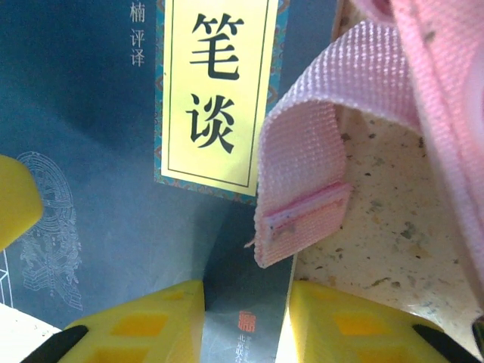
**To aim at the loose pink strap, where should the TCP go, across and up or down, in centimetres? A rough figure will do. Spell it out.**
Right: one centimetre; up: four centimetres.

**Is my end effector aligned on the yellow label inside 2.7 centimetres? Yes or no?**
No.

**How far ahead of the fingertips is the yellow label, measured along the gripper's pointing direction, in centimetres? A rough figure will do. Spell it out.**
One centimetre.

